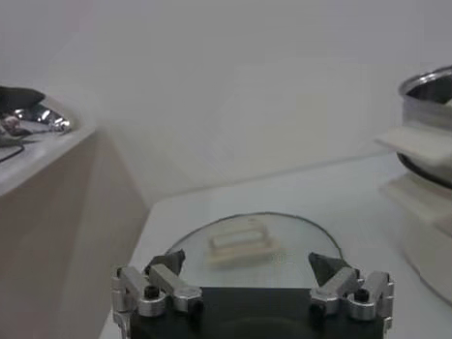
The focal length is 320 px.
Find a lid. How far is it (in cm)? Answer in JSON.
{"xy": [248, 250], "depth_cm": 45.2}
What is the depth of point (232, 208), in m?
0.64
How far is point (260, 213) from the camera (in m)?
0.59
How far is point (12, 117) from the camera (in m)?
0.58
